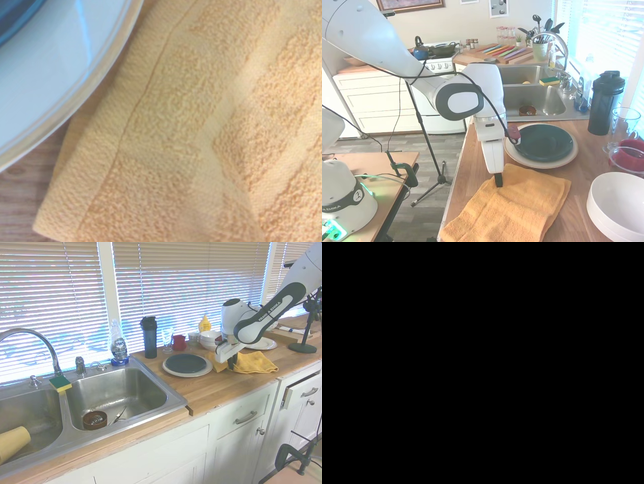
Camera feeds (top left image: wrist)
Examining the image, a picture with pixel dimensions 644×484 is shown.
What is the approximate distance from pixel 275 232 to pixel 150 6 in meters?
0.121

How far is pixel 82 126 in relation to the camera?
0.419ft

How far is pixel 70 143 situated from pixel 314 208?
0.122 meters

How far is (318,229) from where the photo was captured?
0.157 metres

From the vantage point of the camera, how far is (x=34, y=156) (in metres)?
0.128

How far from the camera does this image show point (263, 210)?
14.8 cm

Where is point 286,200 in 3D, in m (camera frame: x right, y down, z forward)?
(0.061, 0.038, 0.152)

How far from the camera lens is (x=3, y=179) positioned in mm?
125

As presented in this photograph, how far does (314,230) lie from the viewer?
0.156 m

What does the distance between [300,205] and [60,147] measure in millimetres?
117

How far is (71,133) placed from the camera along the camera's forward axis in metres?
0.127

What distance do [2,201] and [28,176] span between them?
14 mm

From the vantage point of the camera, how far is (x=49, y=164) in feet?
0.425

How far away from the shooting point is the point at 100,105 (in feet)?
0.427

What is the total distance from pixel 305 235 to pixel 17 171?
13.6 cm

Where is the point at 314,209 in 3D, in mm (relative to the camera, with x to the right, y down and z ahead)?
(77, 44, 157)

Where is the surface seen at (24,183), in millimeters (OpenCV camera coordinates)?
(-54, 25, 126)
